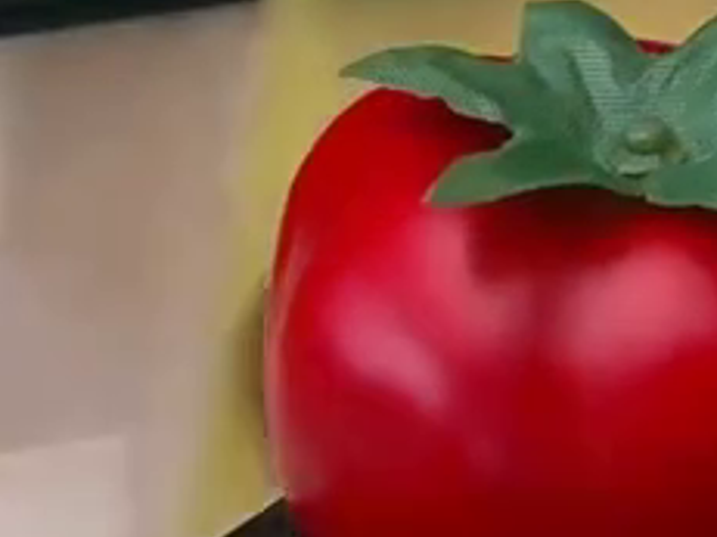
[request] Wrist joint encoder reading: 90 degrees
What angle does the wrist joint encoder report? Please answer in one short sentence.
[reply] The wrist joint encoder reports an angle of 90 degrees.
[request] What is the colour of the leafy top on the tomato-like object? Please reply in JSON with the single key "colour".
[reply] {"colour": "green"}
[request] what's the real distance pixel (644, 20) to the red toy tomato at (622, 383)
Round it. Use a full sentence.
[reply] The distance from pixel (644, 20) to the red toy tomato at (622, 383) is 28 cm.
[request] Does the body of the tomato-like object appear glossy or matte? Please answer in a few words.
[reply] Glossy, with bright highlights
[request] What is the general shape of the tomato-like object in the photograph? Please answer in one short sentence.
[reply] The tomato-like object is rounded.
